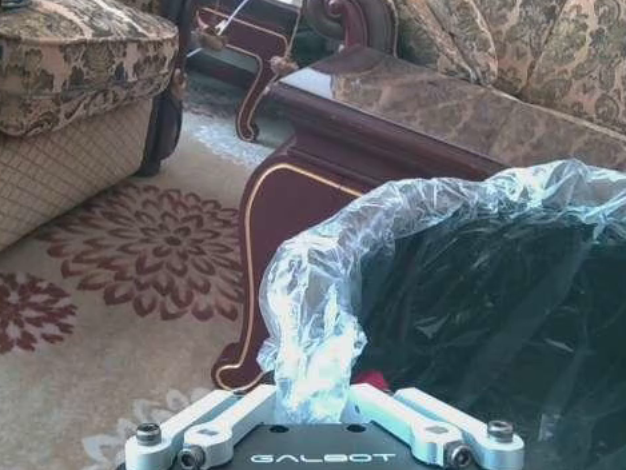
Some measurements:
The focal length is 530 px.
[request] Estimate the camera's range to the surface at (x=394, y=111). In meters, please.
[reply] about 0.683 meters
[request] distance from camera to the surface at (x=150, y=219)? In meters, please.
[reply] about 1.253 meters
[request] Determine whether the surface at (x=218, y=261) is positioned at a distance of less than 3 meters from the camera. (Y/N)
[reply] Y
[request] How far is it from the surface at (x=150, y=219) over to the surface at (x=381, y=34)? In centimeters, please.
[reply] about 94.8 centimeters
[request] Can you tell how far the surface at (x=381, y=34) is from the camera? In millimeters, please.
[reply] about 1685 millimeters
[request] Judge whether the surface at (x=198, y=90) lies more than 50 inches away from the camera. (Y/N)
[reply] Y
